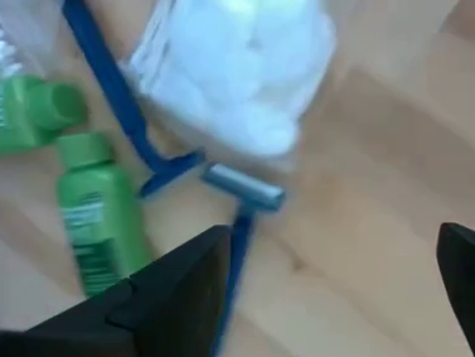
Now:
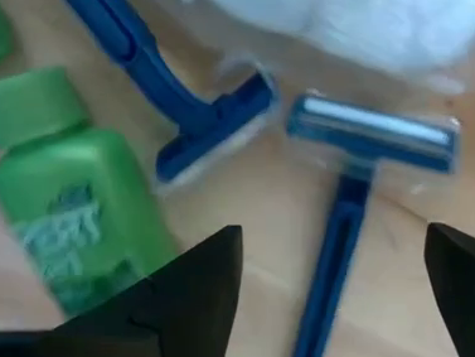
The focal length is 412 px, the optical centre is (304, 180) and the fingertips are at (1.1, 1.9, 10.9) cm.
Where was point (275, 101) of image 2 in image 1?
[198, 163]
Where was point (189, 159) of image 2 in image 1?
[154, 188]
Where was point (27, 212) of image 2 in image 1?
[68, 203]
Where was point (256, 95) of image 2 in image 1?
[190, 159]
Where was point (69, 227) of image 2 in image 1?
[87, 213]
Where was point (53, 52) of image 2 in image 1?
[103, 125]
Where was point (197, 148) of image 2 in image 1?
[158, 182]
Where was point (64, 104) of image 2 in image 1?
[101, 150]
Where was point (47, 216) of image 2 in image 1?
[77, 206]
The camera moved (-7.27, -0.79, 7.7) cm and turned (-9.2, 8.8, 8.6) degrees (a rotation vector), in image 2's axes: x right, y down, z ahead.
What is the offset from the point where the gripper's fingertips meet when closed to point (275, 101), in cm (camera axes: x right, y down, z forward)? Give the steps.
In image 1: (198, 163)
Lens distortion: small
Without the rotation = (198, 163) rotated by (9.2, -8.8, -8.6) degrees = (118, 115)
Disparity in x = 118 − 275 = -157 px
Pixels from centre = 118 − 304 = -186 px
Depth = (focal length × move right − pixels from centre × move ahead) / disparity = (412 × (-7.27) − (-186) × 7.7) / (-157) = (-2995.24 − (-1432.2)) / (-157) = -1563.04 / (-157) = 10.0 cm
Right of the camera = (x − centre x) × depth / focal length = (275 − 304) × 10.0 / 412 = -0.7 cm
Down from the camera = (y − centre y) × depth / focal length = (101 − 180) × 10.0 / 412 = -1.9 cm
Offset = (right, down, depth) − fingertips = (-0.7, -1.9, 10.0) − (1.1, 1.9, 10.9) = (-1.8, -3.8, -0.9) cm
Would the fingertips close on that exact spot? no
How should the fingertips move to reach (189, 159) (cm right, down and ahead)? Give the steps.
In image 1: (154, 188)
Lens distortion: small
Without the rotation = (154, 188) rotated by (9.2, -8.8, -8.6) degrees = (75, 149)
Disparity in x = 75 − 189 = -114 px
Pixels from centre = 75 − 304 = -229 px
Depth = (focal length × move right − pixels from centre × move ahead) / disparity = (412 × (-7.27) − (-229) × 7.7) / (-114) = (-2995.24 − (-1763.3)) / (-114) = -1231.94 / (-114) = 10.8 cm
Right of the camera = (x − centre x) × depth / focal length = (189 − 304) × 10.8 / 412 = -3.0 cm
Down from the camera = (y − centre y) × depth / focal length = (159 − 180) × 10.8 / 412 = -0.6 cm
Offset = (right, down, depth) − fingertips = (-3.0, -0.6, 10.8) − (1.1, 1.9, 10.9) = (-4.1, -2.5, -0.1) cm
Would the fingertips close on that exact spot? no
